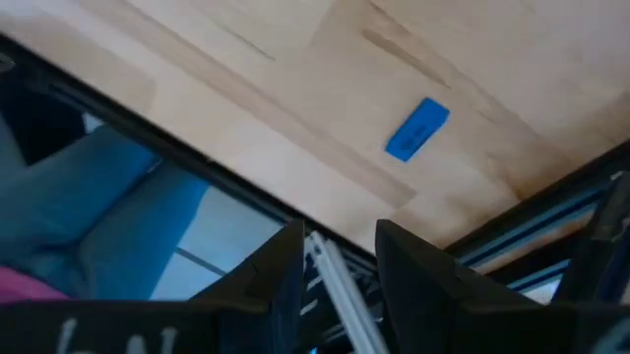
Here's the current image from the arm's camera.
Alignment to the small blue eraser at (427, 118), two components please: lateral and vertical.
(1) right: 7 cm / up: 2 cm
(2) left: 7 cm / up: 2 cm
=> 1
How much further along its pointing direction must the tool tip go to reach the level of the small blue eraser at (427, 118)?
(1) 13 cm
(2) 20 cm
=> 1
